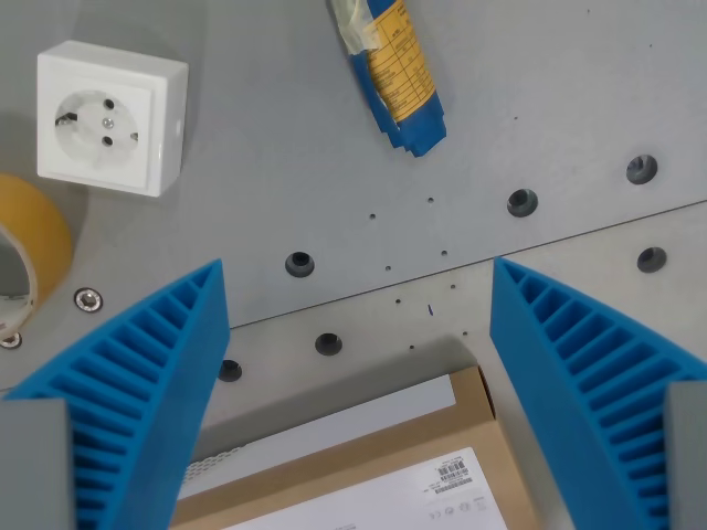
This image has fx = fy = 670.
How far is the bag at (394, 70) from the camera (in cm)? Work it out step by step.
True span ≈ 3.6 cm
Endpoints: (360, 83), (425, 60)
Span in pixels = √((425 − 360)² + (83 − 60)²) = 69 px
Depth = focal length × true span / span in pixels = 670 × 3.6 / 69 = 35.0 cm
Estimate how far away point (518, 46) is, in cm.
36.3
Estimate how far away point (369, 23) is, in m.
0.33
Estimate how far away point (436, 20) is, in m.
0.36
